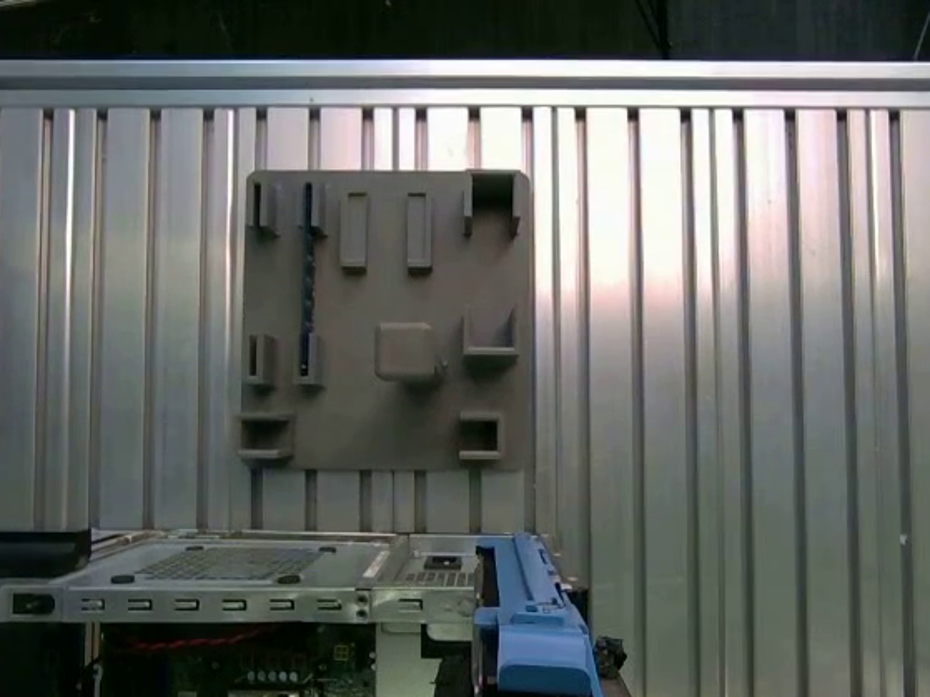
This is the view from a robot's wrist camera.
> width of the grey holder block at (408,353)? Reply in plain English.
3.1 cm or so.
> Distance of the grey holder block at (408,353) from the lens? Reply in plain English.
Roughly 33.5 cm from the viewpoint.
